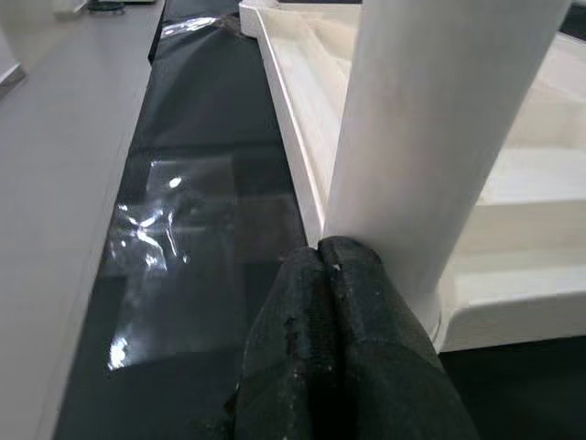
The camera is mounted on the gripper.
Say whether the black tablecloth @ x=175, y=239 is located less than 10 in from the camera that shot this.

yes

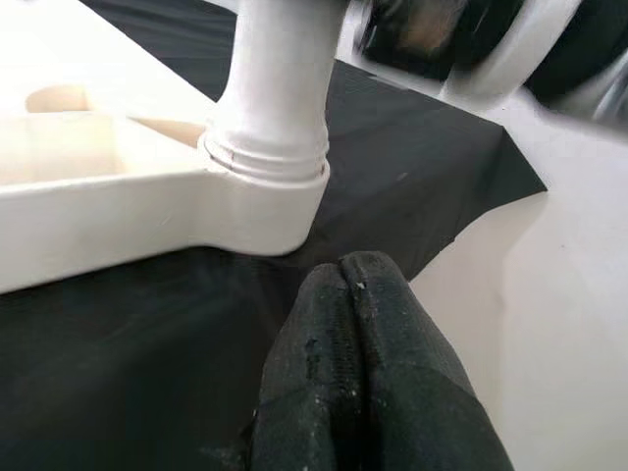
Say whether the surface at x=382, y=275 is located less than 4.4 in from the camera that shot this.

yes

